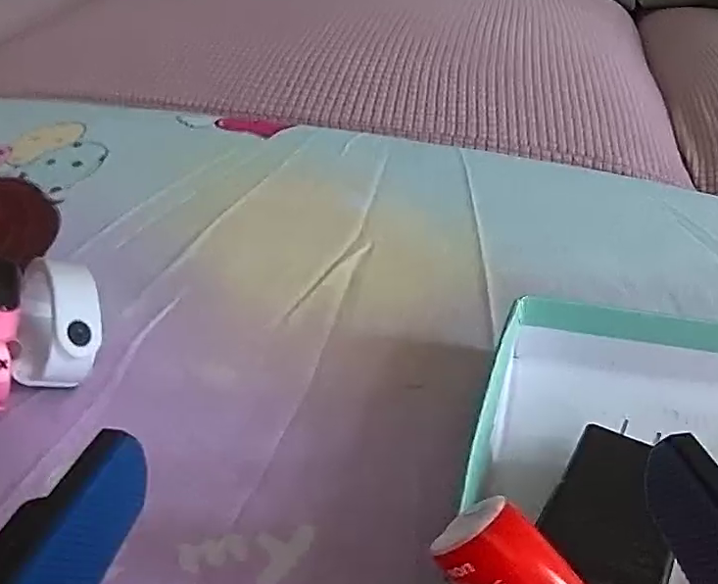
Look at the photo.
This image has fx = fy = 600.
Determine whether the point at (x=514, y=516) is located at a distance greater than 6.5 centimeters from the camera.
Yes

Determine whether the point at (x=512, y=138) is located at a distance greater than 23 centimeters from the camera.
Yes

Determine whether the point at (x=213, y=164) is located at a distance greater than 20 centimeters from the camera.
Yes

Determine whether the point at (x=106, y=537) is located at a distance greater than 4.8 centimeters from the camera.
Yes

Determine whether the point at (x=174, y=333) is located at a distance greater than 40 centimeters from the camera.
No

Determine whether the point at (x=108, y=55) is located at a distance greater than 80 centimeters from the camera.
No

